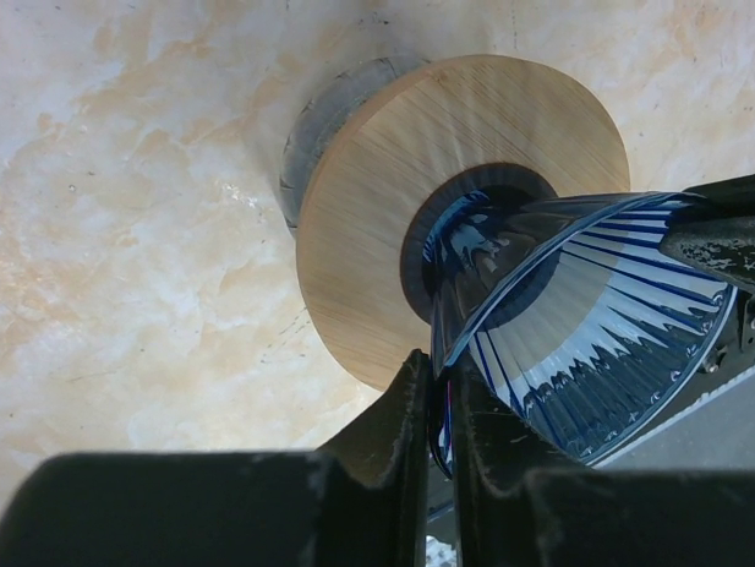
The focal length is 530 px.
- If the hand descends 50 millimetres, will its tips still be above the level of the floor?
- Yes.
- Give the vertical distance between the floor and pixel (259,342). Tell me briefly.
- Its height is 0 millimetres.
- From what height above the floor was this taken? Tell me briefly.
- It's 245 millimetres up.
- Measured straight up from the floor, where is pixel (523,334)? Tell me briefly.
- It's 118 millimetres up.
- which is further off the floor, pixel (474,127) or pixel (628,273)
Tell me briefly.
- Pixel (628,273) is higher.
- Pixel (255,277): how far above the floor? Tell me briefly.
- It's 0 millimetres up.
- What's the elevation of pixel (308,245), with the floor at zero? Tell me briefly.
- Its height is 107 millimetres.
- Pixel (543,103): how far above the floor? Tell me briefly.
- Its height is 108 millimetres.
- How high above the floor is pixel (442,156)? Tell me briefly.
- It's 108 millimetres up.
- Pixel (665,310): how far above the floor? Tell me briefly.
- It's 148 millimetres up.
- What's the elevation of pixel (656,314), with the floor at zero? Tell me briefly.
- It's 146 millimetres up.
